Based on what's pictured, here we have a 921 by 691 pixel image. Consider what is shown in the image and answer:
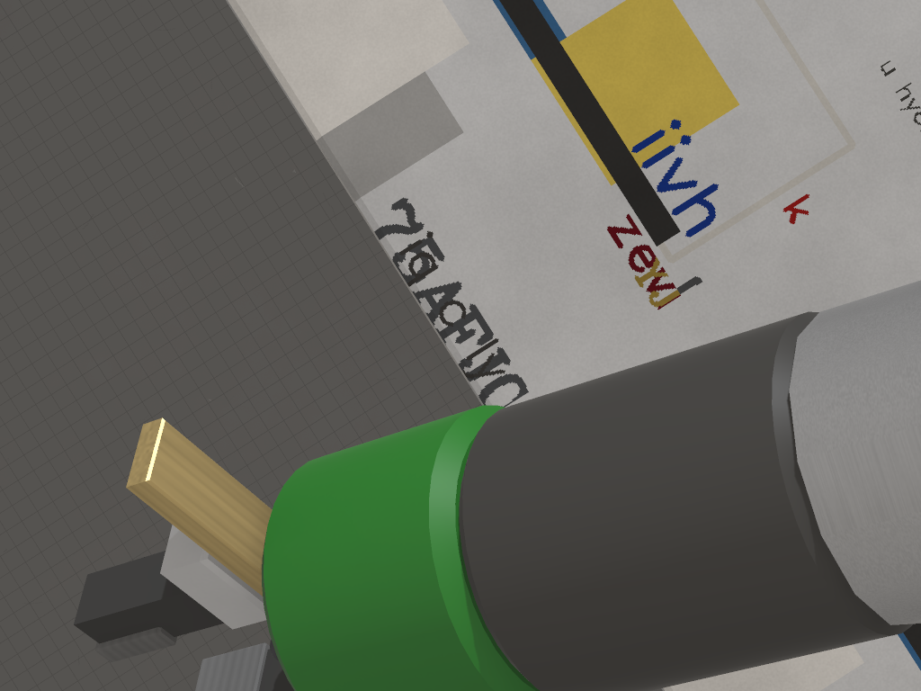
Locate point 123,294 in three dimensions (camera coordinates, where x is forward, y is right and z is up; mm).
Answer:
(1594, -229, 35)

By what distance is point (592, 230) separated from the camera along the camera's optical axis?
0.68 m

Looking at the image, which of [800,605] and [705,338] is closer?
[800,605]

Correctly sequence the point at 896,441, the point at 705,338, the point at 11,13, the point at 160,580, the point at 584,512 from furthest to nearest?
the point at 11,13
the point at 705,338
the point at 160,580
the point at 584,512
the point at 896,441

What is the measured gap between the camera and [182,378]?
1.59 metres

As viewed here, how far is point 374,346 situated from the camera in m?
1.59

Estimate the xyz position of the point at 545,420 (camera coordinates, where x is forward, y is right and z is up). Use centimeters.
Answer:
(43.4, 1.6, -1.4)

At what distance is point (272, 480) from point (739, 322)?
0.94 m

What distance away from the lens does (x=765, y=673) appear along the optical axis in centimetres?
67.1

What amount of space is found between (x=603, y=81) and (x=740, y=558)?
29.8 cm

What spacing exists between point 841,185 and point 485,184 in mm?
103

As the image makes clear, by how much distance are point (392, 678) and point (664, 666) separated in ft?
0.17

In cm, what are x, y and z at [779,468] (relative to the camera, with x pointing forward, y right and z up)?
(39.6, 5.4, -2.1)

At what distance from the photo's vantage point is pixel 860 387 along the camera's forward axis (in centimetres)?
39.2

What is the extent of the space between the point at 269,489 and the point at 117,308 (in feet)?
0.53

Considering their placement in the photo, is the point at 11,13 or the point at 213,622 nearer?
the point at 213,622

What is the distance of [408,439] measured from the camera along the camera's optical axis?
45.6 cm

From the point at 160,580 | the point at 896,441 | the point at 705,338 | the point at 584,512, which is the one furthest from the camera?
the point at 705,338

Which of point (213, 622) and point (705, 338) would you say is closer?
point (213, 622)

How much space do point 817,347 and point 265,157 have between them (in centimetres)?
121.7

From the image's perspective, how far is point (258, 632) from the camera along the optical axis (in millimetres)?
1584

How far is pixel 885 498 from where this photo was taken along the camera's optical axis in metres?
0.39

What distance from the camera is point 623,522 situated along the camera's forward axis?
1.354 ft
